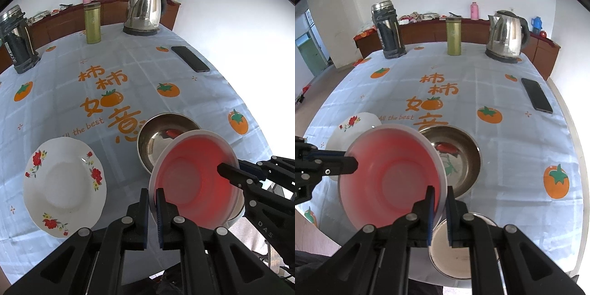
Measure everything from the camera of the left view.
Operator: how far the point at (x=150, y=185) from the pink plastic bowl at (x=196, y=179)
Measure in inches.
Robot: Best guess: 3.4 inches.
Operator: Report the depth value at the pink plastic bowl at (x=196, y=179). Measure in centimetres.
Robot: I'd say 17.2 centimetres.
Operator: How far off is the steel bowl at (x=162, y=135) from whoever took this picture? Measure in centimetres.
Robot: Approximately 25.2 centimetres.
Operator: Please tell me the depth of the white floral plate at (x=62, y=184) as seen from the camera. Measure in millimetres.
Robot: I'd estimate 218 millimetres.
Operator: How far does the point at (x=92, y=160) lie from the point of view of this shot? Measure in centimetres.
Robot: It's about 21.8 centimetres away.
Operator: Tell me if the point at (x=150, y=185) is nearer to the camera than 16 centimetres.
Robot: Yes
